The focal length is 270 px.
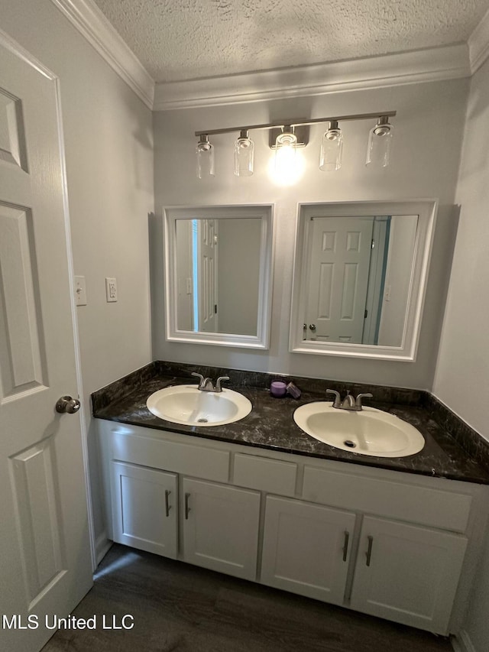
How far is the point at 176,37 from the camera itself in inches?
44.2

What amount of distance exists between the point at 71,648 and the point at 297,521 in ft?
3.19

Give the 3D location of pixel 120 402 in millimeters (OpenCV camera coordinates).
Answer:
(-620, 381, 1361)

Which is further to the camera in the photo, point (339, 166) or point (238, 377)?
point (238, 377)

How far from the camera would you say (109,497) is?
4.34ft

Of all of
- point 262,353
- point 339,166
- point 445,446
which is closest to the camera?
point 445,446

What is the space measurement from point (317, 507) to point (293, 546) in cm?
22

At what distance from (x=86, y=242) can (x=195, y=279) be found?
24.4 inches

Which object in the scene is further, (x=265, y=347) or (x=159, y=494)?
(x=265, y=347)

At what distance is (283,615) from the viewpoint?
1153mm

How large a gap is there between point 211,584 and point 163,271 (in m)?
1.59

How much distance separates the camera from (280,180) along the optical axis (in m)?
1.39

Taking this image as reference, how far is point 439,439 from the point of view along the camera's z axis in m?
1.14

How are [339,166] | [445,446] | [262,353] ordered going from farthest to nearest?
[262,353], [339,166], [445,446]

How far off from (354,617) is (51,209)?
1991mm

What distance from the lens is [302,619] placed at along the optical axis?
1.14 meters

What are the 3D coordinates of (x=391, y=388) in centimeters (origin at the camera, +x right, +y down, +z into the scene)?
(77, 33, 143)

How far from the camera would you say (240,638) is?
108cm

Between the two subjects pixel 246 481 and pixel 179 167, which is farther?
pixel 179 167

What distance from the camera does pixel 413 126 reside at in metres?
1.24

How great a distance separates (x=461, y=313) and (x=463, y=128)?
810 millimetres

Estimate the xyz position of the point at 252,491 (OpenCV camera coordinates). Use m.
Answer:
(0.03, 0.69, 1.13)

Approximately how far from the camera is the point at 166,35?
1119mm
